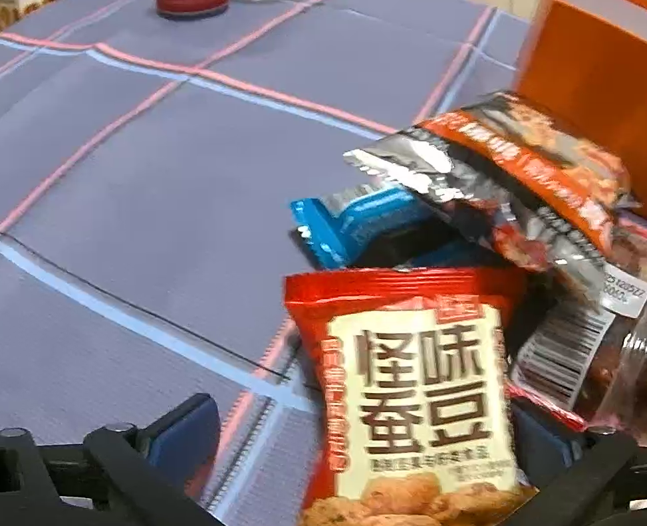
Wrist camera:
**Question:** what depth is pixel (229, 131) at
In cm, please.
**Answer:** Maybe 26.2 centimeters.

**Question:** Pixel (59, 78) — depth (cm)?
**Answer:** I'd say 29.3 centimeters.

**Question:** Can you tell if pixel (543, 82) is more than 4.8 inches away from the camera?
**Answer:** yes

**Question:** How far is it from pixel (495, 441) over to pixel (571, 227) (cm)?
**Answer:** Roughly 6.9 centimeters in a straight line.

